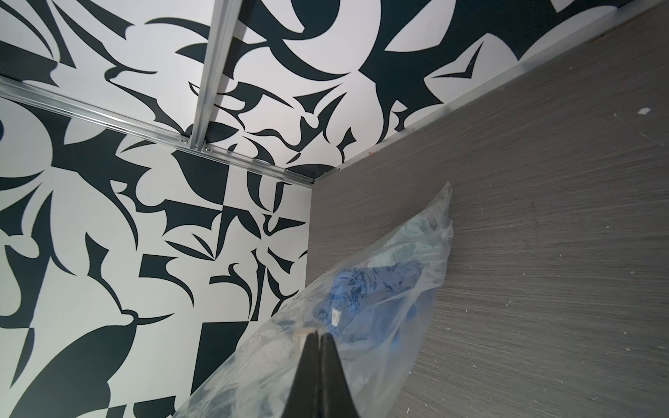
Query: need distance the spot at pixel 381,84 to the spot at pixel 309,68
In mm, please. A rough figure will do. Number only.
Result: 139
Query: Between the spot at pixel 68,27 and the spot at pixel 107,252, which is further from where the shot was taken?
Result: spot at pixel 107,252
Query: What is the depth value of the spot at pixel 309,68 (mm)? A rough figure will do. Number only.
Result: 435
Query: what depth is the spot at pixel 170,35 at
In mm, please. A rough figure will do. Number only.
Result: 389
Query: Camera distance of the spot at pixel 194,79 (mm)? A rough figure will do. Number only.
Result: 476
